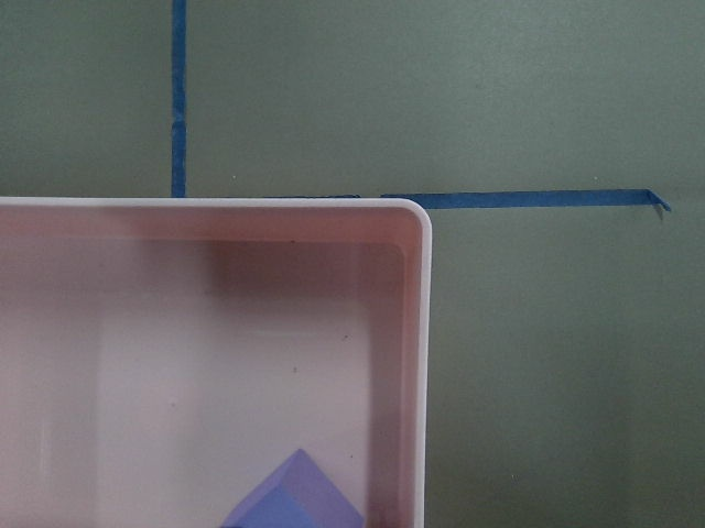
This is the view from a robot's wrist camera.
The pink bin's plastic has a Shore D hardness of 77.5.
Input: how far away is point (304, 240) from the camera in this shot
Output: about 0.338 m
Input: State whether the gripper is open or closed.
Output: Can't tell; no gripper is visible
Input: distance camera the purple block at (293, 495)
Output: about 0.277 m
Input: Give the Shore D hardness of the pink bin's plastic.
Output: 77.5 Shore D
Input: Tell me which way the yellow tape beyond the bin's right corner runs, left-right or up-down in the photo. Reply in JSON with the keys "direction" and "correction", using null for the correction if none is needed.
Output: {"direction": "left-right", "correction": "The tape is blue, not yellow."}
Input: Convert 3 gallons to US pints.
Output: 24 US pints, for US gallons
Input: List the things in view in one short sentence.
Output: A pink plastic bin, a bluish-purple block with a pointed top, and strips of blue tape on a grey-green surface are in view.
